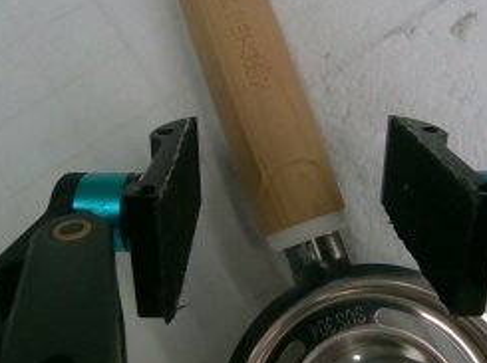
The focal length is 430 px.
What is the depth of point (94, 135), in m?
0.118
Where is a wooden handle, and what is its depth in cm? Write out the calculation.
Pixel: (255, 88)
Edge pixels: (204, 72), (282, 43)
Size in the image = sqrt((282 - 204)**2 + (72 - 43)**2) = 83 px
Real size ~ 2.2 cm
Depth = focal length * real size / size in the image = 430 * 2.2 / 83 = 11.4 cm
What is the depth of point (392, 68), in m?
0.126
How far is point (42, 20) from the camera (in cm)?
12.6
